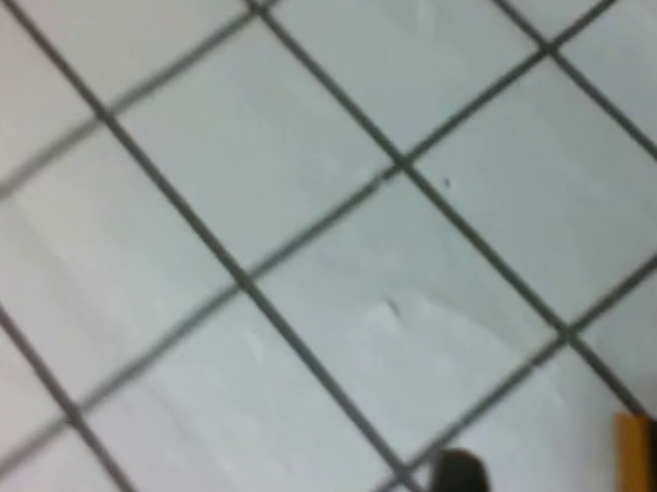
Estimate depth: point x=350, y=187. Say it as you would aloud. Eight inches
Which is further into the scene, point x=159, y=484 or point x=285, y=23? Point x=285, y=23
Estimate the distance from the camera to point x=251, y=296. Say it as you would aloud. Seven inches
